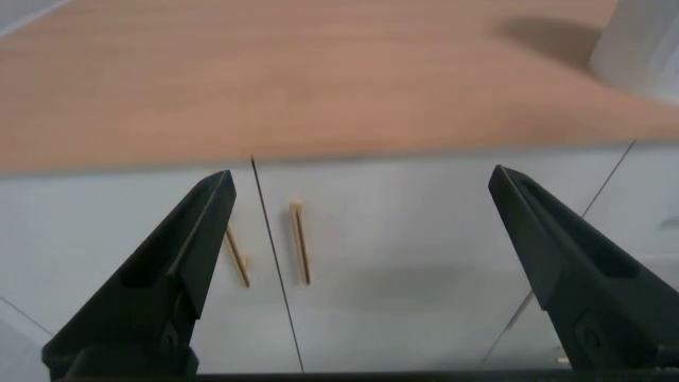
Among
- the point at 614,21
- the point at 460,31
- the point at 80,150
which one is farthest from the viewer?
the point at 460,31

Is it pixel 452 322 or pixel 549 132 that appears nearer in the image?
pixel 549 132

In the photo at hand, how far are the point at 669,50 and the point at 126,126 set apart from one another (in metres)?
0.549

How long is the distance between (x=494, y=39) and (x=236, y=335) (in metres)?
0.677

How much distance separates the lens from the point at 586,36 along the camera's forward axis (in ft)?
1.760

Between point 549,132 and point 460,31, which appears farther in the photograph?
point 460,31

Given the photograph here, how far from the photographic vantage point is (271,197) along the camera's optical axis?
37.8 cm

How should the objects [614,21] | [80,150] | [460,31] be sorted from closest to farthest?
[80,150] → [614,21] → [460,31]

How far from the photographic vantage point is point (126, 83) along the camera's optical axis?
41.3 centimetres

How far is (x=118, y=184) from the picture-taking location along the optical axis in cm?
34.8

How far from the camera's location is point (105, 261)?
44.7 cm

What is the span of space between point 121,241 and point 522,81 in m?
0.524

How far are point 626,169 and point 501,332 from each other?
460 mm

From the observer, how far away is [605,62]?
398 mm

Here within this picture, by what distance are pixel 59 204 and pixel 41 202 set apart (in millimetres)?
17

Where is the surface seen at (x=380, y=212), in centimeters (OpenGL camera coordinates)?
(5.0, -2.0, -41.0)

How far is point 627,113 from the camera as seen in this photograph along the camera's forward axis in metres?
0.352

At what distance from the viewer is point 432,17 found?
2.007ft

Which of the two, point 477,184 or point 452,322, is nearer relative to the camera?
point 477,184

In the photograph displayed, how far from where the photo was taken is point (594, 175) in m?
0.390

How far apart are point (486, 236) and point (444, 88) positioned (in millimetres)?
205

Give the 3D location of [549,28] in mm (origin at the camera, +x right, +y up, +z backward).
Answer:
(353, 282, -567)

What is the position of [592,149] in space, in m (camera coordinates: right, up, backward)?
(0.269, 0.050, -0.358)
